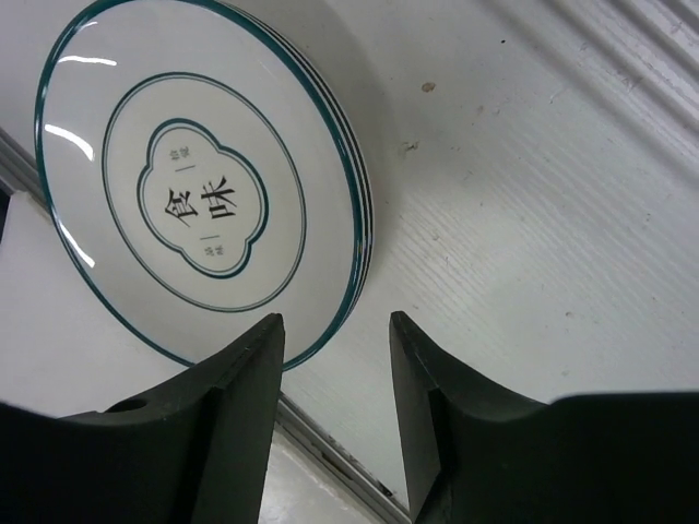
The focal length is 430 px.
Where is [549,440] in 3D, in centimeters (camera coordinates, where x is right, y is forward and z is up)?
(1.5, 3.3, -1.4)

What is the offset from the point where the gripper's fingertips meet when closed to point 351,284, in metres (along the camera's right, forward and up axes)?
(0.005, 0.059, 0.010)

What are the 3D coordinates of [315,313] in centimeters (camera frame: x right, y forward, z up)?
(-1.9, 22.9, -2.6)

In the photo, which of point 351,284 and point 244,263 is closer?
point 351,284

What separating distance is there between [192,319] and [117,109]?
0.127 metres

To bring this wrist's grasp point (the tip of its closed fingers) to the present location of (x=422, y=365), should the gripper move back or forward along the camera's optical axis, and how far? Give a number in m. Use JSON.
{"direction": "back", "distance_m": 0.055}

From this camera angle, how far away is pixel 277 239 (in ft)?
0.749

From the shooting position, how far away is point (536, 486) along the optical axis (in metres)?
0.035

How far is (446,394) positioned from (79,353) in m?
0.377

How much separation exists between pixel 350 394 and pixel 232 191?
142 mm

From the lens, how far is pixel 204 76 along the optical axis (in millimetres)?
204

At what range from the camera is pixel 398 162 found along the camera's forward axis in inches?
7.94

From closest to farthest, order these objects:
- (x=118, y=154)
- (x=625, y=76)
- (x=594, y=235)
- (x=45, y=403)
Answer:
1. (x=625, y=76)
2. (x=594, y=235)
3. (x=118, y=154)
4. (x=45, y=403)

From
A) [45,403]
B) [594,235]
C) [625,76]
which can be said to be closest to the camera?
[625,76]

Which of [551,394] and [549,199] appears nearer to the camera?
[549,199]

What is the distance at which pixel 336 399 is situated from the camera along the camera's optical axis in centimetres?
27.7

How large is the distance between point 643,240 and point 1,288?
1.505ft

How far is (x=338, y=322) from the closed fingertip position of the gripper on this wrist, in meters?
0.078

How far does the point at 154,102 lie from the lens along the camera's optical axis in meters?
0.221

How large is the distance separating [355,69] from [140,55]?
0.106 meters

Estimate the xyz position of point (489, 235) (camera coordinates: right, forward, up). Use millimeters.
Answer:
(64, 200, 14)

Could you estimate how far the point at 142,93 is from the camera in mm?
220

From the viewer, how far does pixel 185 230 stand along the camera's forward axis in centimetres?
25.3

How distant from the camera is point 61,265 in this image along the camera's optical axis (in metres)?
0.321

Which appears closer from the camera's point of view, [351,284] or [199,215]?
[351,284]

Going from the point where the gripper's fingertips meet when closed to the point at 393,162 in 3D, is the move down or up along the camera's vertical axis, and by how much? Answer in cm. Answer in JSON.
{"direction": "up", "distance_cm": 6.7}

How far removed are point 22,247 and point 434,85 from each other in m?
0.330
